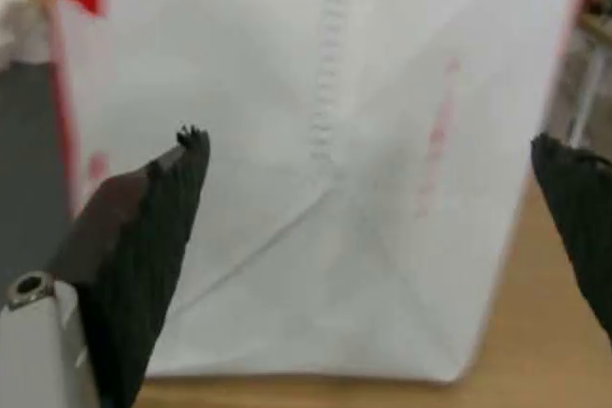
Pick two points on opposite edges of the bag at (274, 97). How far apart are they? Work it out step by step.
True span ≈ 21.3 cm
Edge pixels: (64, 97), (546, 97)
Span in the image = 546 - 64 = 482 px
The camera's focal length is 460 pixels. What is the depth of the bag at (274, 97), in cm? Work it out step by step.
Depth = focal length · true span / span in the image = 460 · 21.3 / 482 = 20.3 cm
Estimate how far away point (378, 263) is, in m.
0.222
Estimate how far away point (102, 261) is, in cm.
8.5
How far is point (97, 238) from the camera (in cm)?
8.9
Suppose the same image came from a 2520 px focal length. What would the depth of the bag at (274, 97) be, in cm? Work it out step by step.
Depth = focal length · true span / span in the image = 2520 · 21.3 / 482 = 111.4 cm
